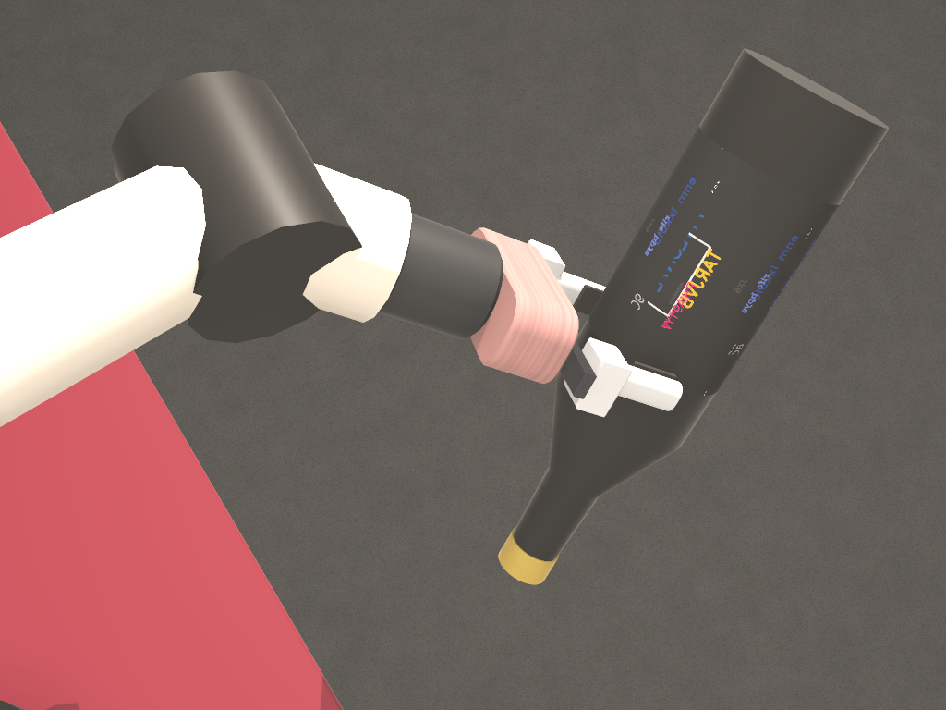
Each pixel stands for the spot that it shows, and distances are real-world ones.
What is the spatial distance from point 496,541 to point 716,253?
3.966ft

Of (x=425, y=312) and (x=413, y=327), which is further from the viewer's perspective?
(x=413, y=327)

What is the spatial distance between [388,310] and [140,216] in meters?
0.123

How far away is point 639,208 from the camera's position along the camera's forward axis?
1.930m

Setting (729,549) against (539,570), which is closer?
(539,570)

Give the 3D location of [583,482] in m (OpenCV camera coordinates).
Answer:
(0.058, 0.067, 0.581)

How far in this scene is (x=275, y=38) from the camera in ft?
6.856

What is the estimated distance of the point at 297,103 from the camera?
202.4 centimetres

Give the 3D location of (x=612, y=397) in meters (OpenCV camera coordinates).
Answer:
(0.063, 0.019, 0.500)

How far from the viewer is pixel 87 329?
0.403 meters

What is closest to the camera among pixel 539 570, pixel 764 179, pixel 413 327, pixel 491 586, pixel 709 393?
pixel 764 179

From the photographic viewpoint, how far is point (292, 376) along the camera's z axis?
178.6 cm

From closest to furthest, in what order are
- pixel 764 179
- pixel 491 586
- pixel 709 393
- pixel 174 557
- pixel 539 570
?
1. pixel 764 179
2. pixel 709 393
3. pixel 539 570
4. pixel 174 557
5. pixel 491 586

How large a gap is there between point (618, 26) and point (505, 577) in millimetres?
1087

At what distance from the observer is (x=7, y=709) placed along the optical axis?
0.635 meters

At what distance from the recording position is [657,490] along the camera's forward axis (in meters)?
1.707

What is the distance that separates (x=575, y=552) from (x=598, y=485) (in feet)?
3.639

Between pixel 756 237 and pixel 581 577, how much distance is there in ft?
3.961

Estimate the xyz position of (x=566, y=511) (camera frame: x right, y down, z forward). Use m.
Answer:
(0.051, 0.084, 0.596)

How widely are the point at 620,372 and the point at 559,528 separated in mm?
139

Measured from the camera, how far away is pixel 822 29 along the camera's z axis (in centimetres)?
210.8

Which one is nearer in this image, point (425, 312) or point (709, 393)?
point (425, 312)

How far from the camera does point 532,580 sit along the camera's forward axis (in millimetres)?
617
